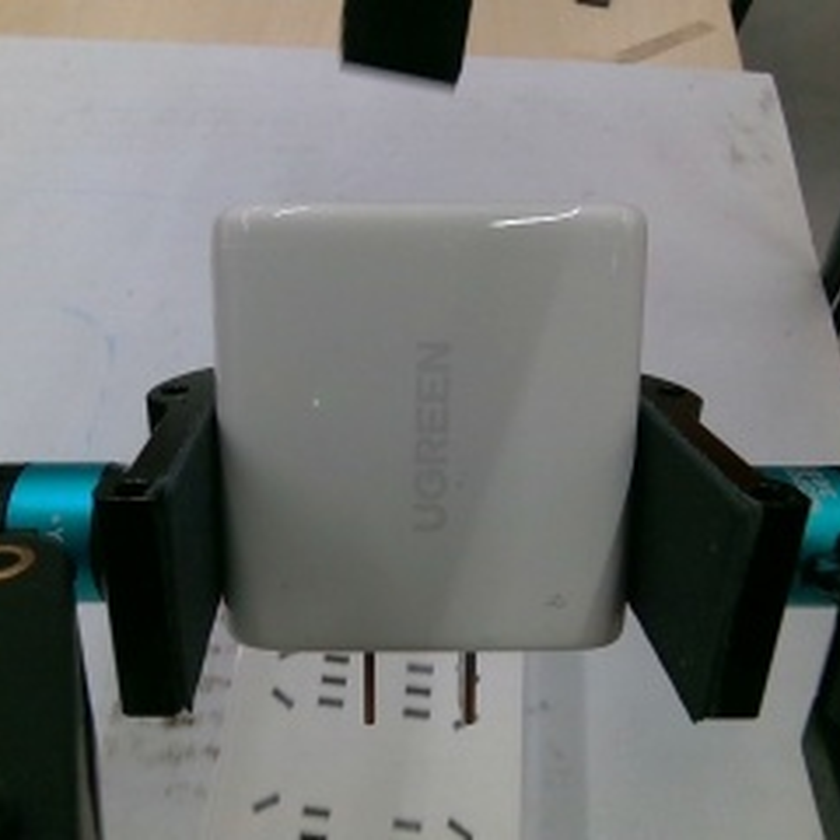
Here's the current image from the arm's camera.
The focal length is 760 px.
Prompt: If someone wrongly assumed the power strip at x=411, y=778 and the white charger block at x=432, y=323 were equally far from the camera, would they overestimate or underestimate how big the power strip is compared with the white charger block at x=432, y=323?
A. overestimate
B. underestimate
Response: B

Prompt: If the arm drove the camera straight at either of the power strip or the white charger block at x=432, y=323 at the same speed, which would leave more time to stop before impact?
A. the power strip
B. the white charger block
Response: A

